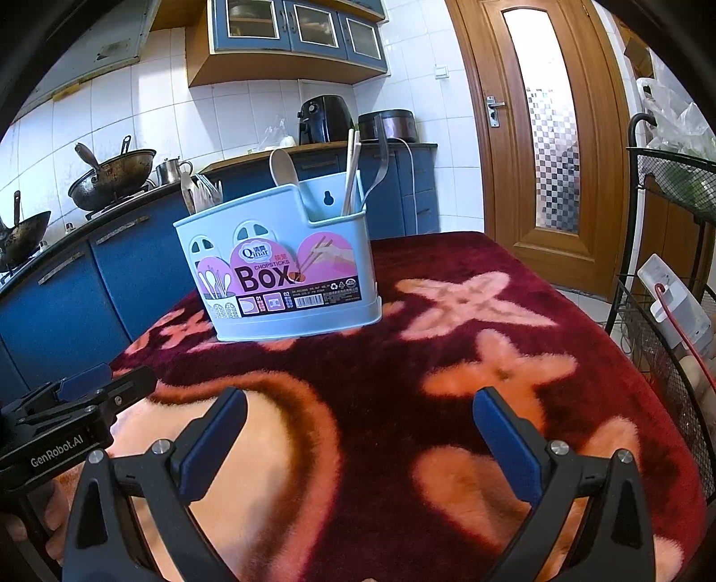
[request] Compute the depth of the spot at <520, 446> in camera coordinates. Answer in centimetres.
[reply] 6.8 cm
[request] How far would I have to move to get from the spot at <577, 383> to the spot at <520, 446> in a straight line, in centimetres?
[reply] 11.6 cm
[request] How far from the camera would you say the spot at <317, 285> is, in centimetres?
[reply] 24.3 cm
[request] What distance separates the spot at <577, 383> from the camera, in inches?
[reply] 5.3 in
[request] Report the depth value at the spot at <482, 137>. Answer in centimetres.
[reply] 113.3 cm
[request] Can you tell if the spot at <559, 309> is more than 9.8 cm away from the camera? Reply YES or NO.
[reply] YES
